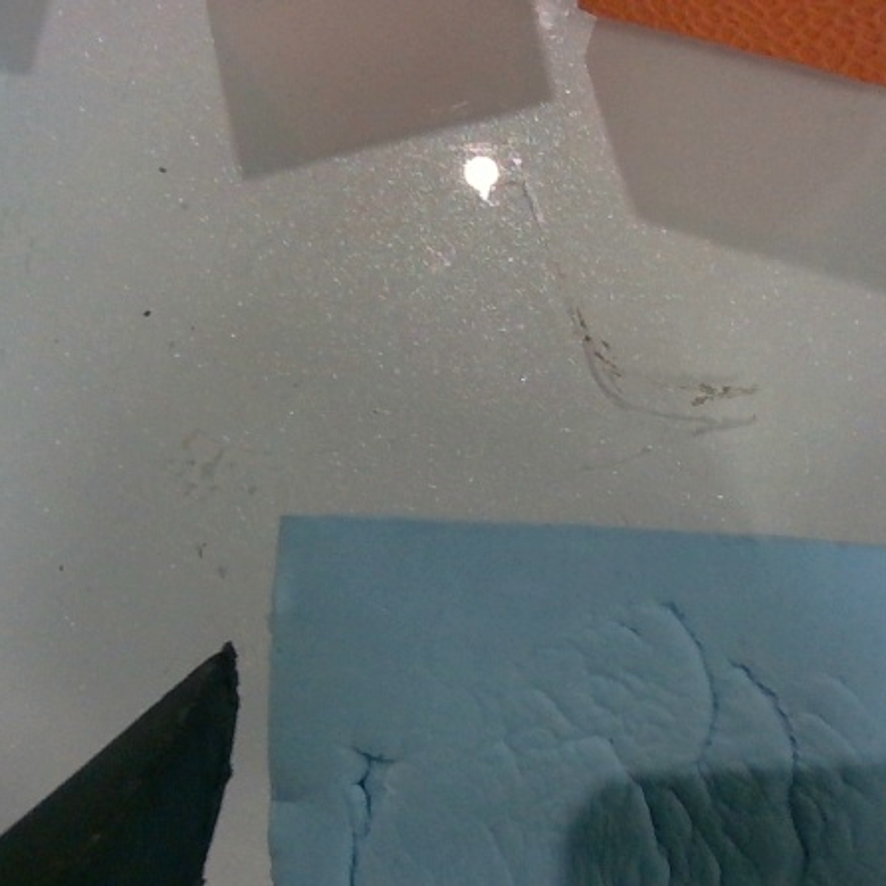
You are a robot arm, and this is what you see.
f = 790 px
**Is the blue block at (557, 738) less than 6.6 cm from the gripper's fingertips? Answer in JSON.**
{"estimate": true}

